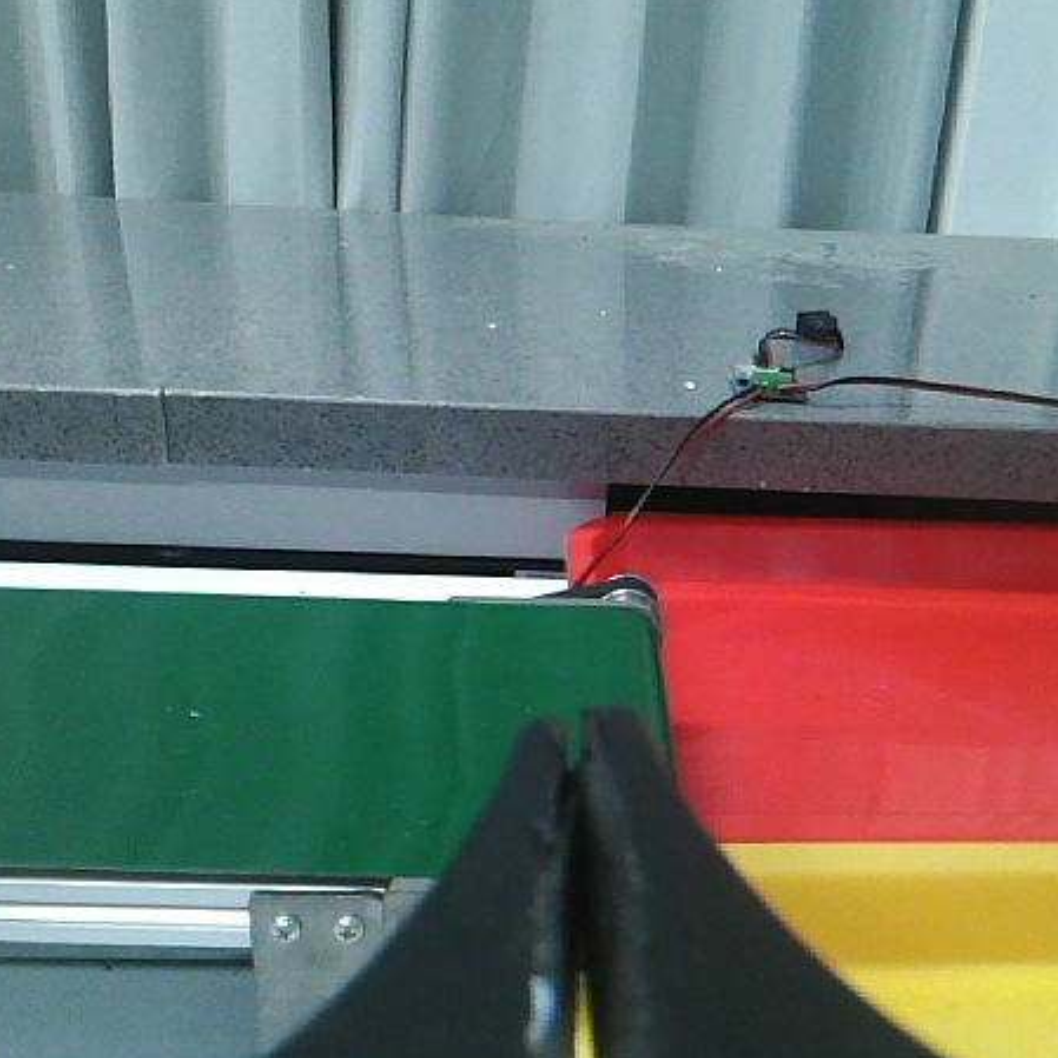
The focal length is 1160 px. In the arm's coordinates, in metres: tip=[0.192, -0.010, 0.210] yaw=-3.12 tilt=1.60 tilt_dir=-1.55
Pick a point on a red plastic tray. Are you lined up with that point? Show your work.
Red plastic tray: at (882, 679)
Going straight down, the gripper lands: below the image
Offset right in the image ≈ 0.137 m
Offset up in the image ≈ 0.367 m
Image right, in the arm's axes = (cos(yaw), sin(yaw)) = (cos(-3.12), sin(-3.12)) = (-1.000, -0.022)
Image up, in the arm's axes = (-sin(yaw), cos(yaw)) = (0.022, -1.000)
Move = offset right × image right + offset up × image up = 0.137 × (-1.000, -0.022) + 0.367 × (0.022, -1.000) = (-0.129, -0.370) m
New position = tip + move = (0.192, -0.010) + (-0.129, -0.370) = (0.063, -0.380) m
Length of the move = √((-0.129)² + (-0.370)²) = 0.392 m
Lined up (within 0.02 m)? 0.392 ≥ 0.02, so no
